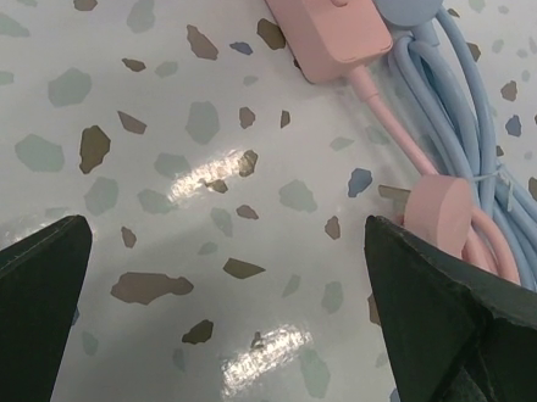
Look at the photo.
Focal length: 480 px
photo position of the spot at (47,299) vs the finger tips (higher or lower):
Lower
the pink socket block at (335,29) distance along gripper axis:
115 mm
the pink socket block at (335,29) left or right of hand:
Right
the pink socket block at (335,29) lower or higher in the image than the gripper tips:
Higher
